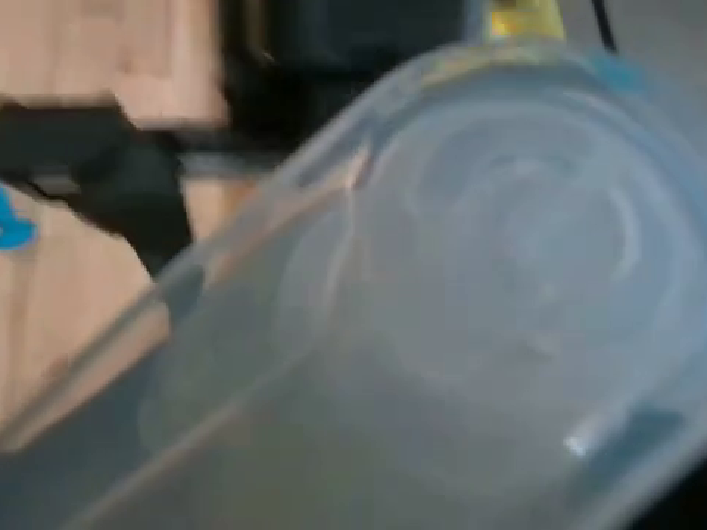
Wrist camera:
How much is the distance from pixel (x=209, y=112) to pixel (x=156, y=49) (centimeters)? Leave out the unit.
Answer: 7.8
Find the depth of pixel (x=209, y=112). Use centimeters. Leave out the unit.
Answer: 42.5
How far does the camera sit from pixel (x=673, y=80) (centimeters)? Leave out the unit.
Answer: 217.2
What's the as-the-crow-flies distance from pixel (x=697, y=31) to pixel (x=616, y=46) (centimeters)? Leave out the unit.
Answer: 63.2
